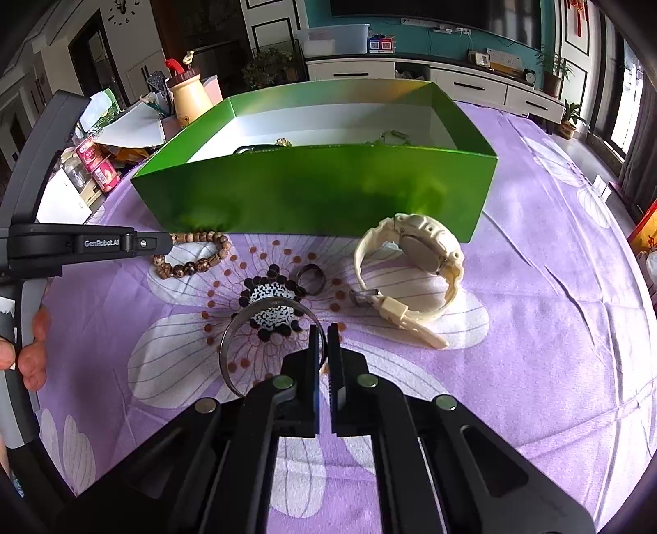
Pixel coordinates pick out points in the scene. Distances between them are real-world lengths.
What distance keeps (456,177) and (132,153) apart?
53.9 centimetres

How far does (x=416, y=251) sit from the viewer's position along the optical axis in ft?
0.475

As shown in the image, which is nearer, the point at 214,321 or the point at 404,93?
the point at 214,321

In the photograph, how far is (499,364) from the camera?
0.371 feet

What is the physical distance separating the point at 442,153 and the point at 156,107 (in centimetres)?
47.0

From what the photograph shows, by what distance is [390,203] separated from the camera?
150 mm

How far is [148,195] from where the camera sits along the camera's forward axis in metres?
0.176

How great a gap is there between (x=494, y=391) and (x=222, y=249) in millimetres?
211

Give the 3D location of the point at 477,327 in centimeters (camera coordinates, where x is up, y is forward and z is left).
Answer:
(-3.6, 12.9, -9.2)

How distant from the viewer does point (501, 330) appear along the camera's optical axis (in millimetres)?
125

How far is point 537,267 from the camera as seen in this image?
0.145 meters

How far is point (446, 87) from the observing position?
4.121 feet

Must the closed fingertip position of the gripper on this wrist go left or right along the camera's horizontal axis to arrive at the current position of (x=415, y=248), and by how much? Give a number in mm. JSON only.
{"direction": "right", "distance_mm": 53}

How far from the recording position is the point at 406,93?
243 millimetres

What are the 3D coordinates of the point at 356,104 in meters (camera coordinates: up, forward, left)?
(0.205, 0.270, -0.041)

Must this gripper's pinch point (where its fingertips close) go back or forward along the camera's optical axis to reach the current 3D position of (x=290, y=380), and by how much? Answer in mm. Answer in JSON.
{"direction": "back", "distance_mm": 52}

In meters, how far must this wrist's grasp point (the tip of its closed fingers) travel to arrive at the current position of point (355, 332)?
0.020

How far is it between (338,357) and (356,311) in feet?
0.189

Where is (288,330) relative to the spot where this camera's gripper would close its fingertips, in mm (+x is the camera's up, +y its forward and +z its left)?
(-1, 18, 23)

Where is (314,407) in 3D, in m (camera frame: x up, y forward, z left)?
(-0.044, 0.071, 0.003)

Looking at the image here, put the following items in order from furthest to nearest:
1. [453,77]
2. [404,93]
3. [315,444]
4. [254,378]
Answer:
[453,77], [404,93], [254,378], [315,444]

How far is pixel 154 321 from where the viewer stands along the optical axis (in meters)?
0.160

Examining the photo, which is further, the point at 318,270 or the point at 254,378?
the point at 318,270

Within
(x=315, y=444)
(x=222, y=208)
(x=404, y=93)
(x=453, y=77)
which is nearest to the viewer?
(x=315, y=444)

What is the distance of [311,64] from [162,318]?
1.828 meters

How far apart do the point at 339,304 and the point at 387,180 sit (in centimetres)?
7.9

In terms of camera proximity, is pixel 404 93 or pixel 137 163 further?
pixel 137 163
